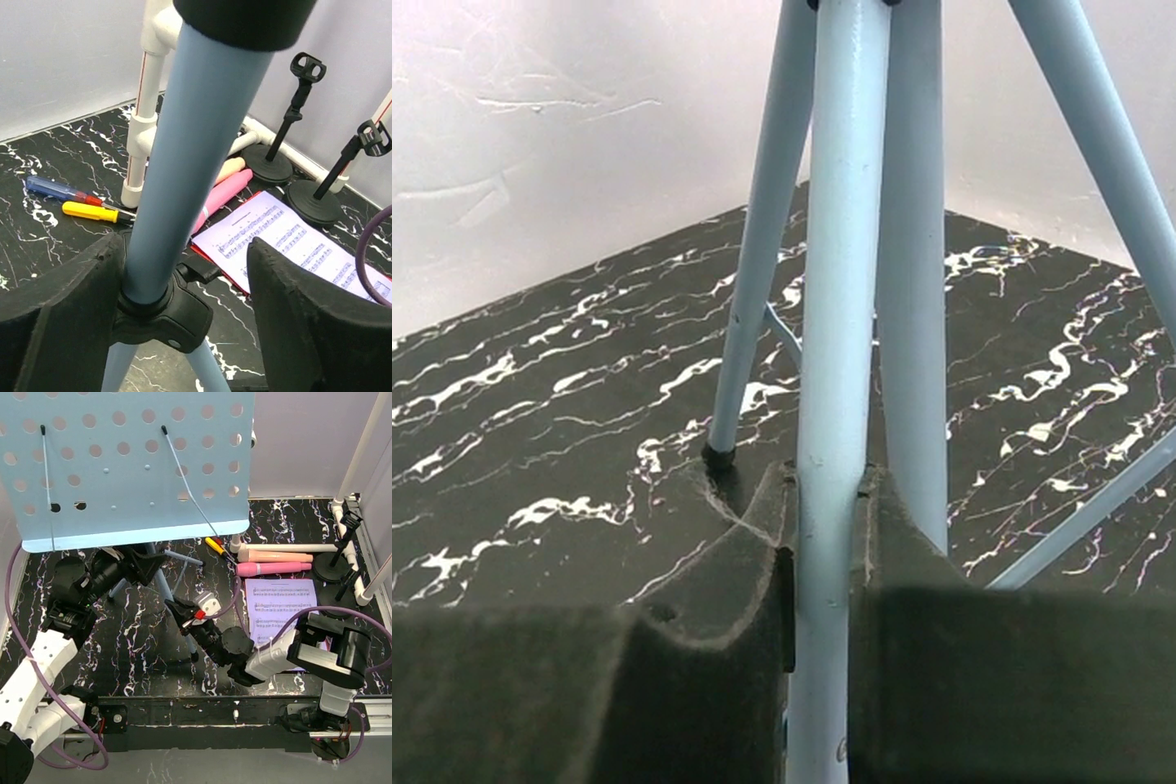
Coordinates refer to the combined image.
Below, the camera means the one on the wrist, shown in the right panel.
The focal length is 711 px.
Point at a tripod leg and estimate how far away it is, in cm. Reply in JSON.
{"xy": [842, 327], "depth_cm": 12.8}
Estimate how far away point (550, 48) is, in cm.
56.2
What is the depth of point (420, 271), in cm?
55.1
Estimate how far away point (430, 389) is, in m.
0.48
